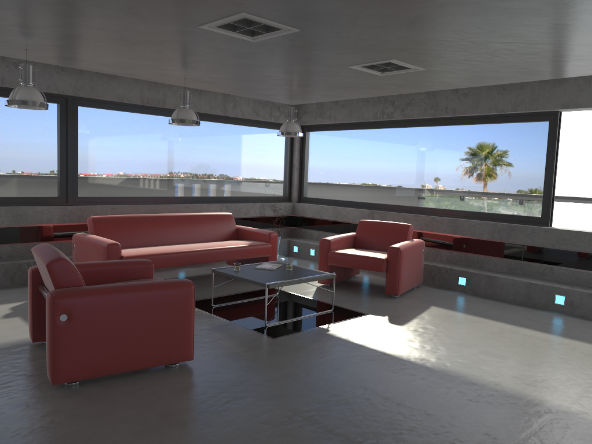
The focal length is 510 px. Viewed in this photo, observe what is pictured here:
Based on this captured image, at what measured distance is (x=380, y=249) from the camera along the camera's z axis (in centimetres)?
732

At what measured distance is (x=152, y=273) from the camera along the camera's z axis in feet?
15.7

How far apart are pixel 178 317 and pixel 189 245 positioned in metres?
2.98

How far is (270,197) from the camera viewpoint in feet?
31.7

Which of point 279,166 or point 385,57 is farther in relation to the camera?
point 279,166

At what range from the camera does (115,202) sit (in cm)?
755

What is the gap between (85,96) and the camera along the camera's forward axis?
703 centimetres

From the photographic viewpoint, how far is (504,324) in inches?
218

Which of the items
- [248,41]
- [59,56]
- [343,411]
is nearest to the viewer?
[343,411]

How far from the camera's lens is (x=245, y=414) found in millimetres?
3247

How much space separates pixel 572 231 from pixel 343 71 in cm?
351

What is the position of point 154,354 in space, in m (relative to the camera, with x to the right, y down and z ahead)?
(-1.06, 0.99, 3.82)

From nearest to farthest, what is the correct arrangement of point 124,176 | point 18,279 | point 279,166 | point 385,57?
1. point 385,57
2. point 18,279
3. point 124,176
4. point 279,166

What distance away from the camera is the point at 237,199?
359 inches

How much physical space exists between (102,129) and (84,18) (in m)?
3.69

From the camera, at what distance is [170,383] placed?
3.67 m

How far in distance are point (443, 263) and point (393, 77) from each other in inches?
121

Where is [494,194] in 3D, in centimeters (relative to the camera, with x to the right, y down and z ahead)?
(281, -39, 727)

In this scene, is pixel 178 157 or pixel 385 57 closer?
pixel 385 57

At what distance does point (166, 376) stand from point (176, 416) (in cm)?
66

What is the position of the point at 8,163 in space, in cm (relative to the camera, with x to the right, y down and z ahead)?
(-369, -75, 659)

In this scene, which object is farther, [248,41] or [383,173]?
[383,173]

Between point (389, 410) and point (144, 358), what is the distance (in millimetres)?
1797
